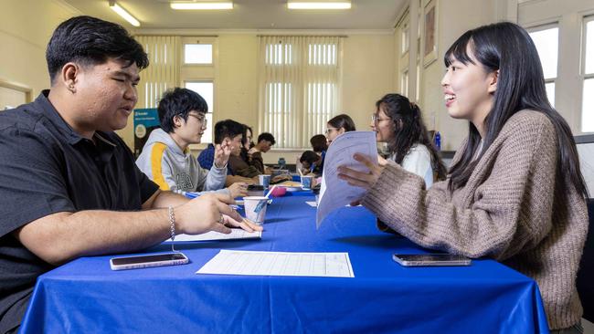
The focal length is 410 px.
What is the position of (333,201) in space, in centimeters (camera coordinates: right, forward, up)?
(9, 101, -8)

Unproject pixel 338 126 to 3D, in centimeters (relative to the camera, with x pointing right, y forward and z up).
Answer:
(44, 437, 43)

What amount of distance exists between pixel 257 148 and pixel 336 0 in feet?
8.91

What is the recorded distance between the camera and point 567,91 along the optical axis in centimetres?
362

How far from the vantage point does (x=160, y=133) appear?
2531mm

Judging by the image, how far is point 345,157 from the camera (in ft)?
3.08

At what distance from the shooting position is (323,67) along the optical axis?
26.9 ft

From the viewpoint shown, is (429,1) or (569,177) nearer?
(569,177)

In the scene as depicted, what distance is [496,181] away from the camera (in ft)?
2.99

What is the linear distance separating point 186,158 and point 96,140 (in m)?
1.38

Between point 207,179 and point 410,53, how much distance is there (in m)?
4.55

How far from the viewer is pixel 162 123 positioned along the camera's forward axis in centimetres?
267

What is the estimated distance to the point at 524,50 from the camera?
106 cm

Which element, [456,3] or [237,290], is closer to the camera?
[237,290]

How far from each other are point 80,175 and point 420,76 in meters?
5.33

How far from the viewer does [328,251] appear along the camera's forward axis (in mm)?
973

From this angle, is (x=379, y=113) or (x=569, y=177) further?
(x=379, y=113)

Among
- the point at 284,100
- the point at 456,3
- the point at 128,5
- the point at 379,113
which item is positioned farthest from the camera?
the point at 284,100

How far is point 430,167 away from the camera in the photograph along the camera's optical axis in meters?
2.62

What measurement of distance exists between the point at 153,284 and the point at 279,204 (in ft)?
3.84

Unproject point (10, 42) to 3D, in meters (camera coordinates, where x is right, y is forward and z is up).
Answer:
(-3.74, 5.35, 1.63)

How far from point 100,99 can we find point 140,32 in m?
7.90

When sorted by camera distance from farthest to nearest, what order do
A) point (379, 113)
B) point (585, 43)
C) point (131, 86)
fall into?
point (585, 43) > point (379, 113) > point (131, 86)
